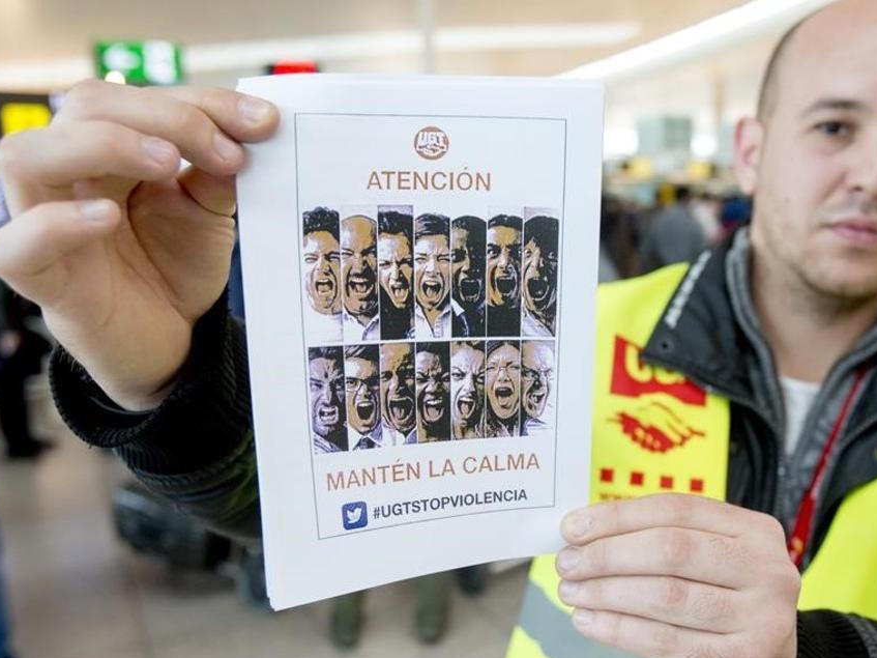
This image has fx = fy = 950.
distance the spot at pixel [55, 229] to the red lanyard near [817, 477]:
0.467 m
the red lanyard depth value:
0.620 m
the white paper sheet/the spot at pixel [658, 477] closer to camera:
The white paper sheet
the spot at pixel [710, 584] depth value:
0.409 m
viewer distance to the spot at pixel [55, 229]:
0.379 m
